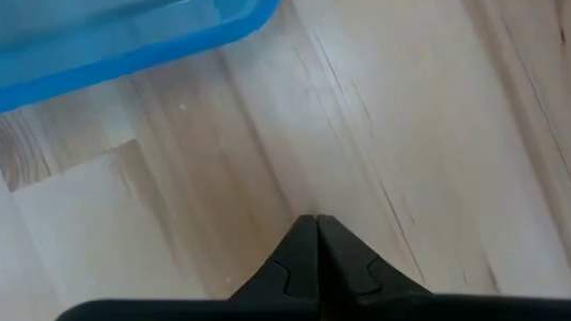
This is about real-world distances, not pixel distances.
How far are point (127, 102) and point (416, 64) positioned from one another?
0.094 meters

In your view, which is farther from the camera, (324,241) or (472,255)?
(472,255)

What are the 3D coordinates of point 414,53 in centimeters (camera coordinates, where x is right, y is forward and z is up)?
(4.2, 11.7, 3.5)

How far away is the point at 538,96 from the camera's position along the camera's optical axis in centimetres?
11.9

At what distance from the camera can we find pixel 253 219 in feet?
0.367

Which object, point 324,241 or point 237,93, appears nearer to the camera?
point 324,241

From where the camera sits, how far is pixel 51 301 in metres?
0.107

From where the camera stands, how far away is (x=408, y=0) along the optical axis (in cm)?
11.8

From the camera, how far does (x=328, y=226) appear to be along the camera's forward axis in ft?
0.311

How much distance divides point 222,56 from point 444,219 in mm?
89

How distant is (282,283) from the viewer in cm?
6.3

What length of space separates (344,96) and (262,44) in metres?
0.031

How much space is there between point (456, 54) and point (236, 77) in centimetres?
7.3

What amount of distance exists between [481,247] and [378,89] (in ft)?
0.203

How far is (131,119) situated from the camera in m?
0.111

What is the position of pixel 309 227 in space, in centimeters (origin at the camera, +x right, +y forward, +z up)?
(0.6, 9.4, -1.8)

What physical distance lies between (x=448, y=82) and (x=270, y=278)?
91 millimetres

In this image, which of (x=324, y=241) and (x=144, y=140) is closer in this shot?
(x=324, y=241)

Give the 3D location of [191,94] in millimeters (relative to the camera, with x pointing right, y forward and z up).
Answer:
(-30, 112, 21)

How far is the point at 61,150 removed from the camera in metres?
0.109

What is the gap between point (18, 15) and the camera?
109 millimetres
